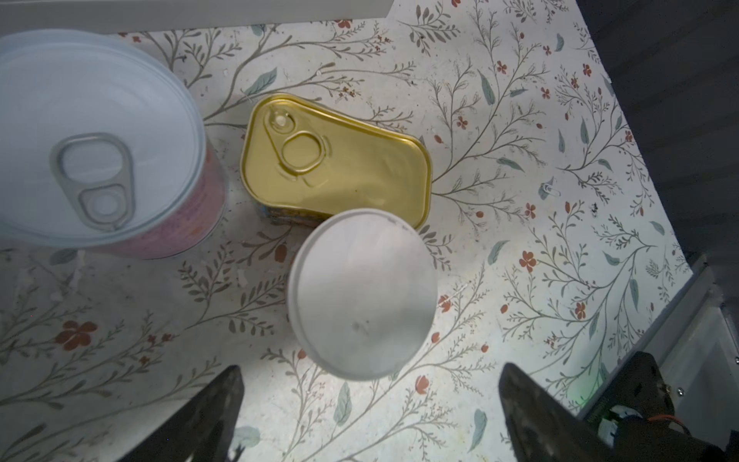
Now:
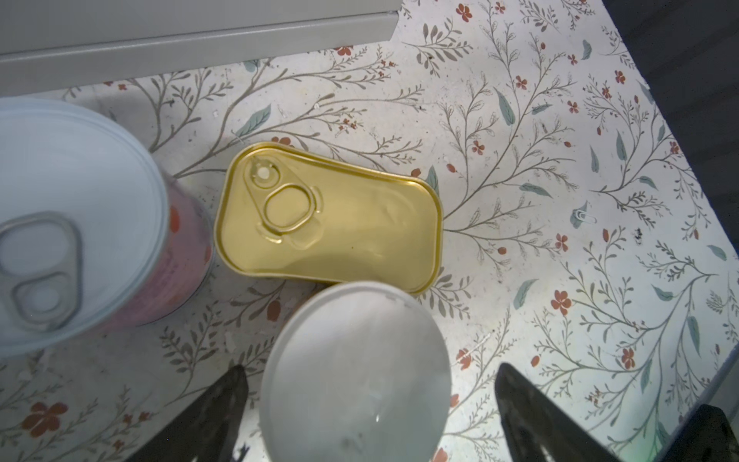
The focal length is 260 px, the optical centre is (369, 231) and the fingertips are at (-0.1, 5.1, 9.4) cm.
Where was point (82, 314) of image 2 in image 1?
[136, 221]
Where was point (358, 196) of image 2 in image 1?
[361, 148]
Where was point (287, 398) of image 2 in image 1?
[310, 289]
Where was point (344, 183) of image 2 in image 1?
[349, 136]
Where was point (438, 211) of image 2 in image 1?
[428, 166]
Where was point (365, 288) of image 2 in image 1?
[371, 213]
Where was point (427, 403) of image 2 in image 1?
[419, 304]
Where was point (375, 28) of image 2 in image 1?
[373, 5]
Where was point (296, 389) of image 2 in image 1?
[318, 282]
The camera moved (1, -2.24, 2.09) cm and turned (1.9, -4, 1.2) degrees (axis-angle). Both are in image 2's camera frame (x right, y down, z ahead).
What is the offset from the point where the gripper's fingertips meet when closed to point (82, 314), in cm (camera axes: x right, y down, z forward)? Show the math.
Same point in image 1: (136, 221)
Lens distortion: small
Corrected for the turn = (136, 221) rotated by (-1.9, 4, -1.2) degrees = (167, 234)
Shift in x = 167 - 82 = 85 px
Pixels from centre = 167 - 369 = -202 px
Depth = (focal length × move right - pixels from centre × move ahead) / shift = (260 × 1 - (-202) × 2.09) / 85 = (260 - (-422.18)) / 85 = 682.18 / 85 = 8.0 cm
Right of the camera ≈ -8.9 cm
Down from the camera ≈ 2.4 cm
Offset = (right, down, depth) - fingertips = (-8.9, 2.4, 8.0) - (-0.1, 5.1, 9.4) = (-8.8, -2.7, -1.4) cm
Is that point where the fingertips would close? no
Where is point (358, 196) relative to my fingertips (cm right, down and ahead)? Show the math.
Same point in image 1: (361, 148)
Lens distortion: small, but non-square pixels can throw off triangulation
Depth by eye ≈ 12.4 cm
Right of the camera ≈ -0.5 cm
Down from the camera ≈ -1.5 cm
Offset = (right, down, depth) - fingertips = (-0.5, -1.5, 12.4) - (-0.1, 5.1, 9.4) = (-0.4, -6.6, 3.0) cm
Is that point where the fingertips would close? no
